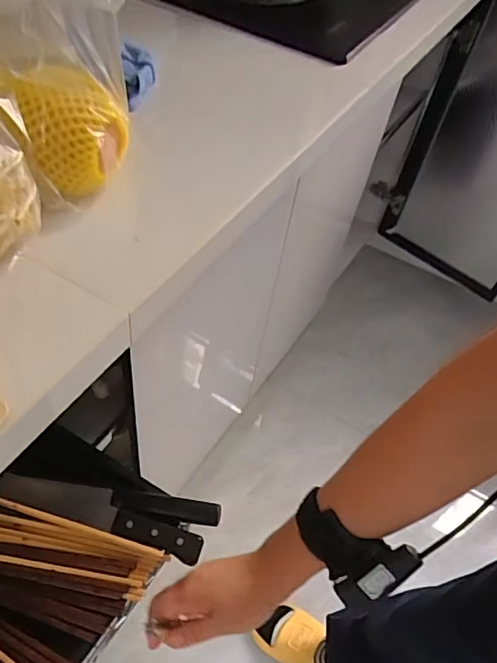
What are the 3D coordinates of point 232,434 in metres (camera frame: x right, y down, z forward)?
(-0.044, 0.284, 1.349)

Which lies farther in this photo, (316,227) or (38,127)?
(316,227)

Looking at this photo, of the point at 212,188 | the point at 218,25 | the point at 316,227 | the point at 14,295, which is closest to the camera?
the point at 14,295

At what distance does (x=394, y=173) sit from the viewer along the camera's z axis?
1.67 metres

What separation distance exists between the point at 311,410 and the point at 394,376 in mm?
271

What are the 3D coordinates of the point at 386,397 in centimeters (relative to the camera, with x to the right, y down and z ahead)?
(37.7, 20.9, 151.2)

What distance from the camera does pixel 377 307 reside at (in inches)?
67.42

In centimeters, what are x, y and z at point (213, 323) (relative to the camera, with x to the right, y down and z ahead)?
(-12.6, 0.1, 182.4)

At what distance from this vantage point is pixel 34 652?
441 mm

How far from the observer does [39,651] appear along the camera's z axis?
0.44 metres

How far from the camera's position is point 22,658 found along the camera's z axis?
437mm

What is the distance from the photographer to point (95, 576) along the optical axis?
49.3cm

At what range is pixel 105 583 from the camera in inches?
19.23

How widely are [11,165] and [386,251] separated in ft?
4.87

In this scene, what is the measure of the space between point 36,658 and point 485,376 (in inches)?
17.69

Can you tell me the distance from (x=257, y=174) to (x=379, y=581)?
0.74m

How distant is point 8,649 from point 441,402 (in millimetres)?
442

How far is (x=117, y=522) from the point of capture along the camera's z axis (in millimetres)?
533

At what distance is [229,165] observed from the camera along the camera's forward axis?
0.96m

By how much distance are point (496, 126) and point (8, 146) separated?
185.5 cm

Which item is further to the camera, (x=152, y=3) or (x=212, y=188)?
(x=212, y=188)

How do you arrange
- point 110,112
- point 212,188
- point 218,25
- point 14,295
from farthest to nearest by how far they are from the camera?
1. point 212,188
2. point 218,25
3. point 110,112
4. point 14,295
